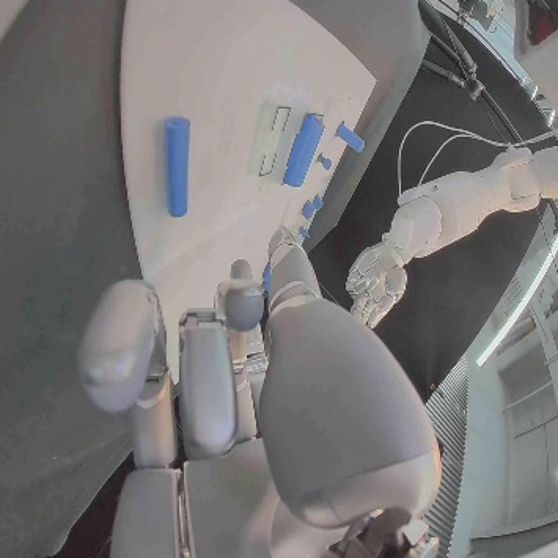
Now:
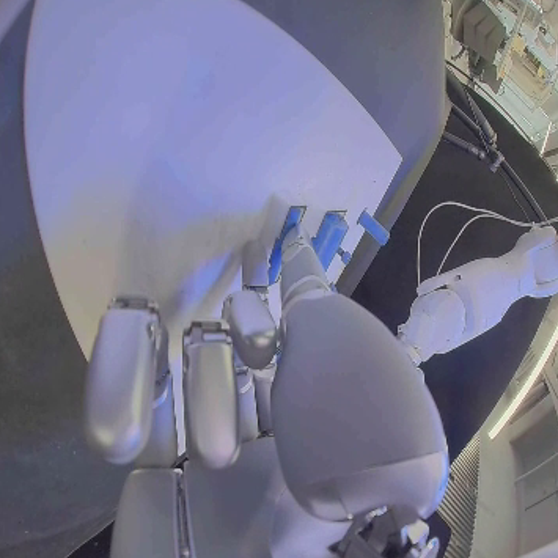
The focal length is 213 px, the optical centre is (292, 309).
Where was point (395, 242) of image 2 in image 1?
[378, 160]
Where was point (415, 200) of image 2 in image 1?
[396, 124]
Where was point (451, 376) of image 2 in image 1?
[436, 292]
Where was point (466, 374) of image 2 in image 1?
[451, 294]
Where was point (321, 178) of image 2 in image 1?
[303, 88]
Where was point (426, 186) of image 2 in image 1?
[407, 110]
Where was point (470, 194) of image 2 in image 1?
[450, 119]
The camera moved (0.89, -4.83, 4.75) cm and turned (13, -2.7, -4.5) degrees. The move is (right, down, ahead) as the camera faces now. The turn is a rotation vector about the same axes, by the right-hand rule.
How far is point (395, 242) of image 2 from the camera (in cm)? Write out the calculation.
Same point in image 1: (378, 160)
Lens distortion: too large to triangulate
Estimated depth ≈ 74.9 cm
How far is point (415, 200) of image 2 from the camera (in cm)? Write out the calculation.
Same point in image 1: (396, 124)
Lens distortion: too large to triangulate
Estimated depth ≈ 64.0 cm
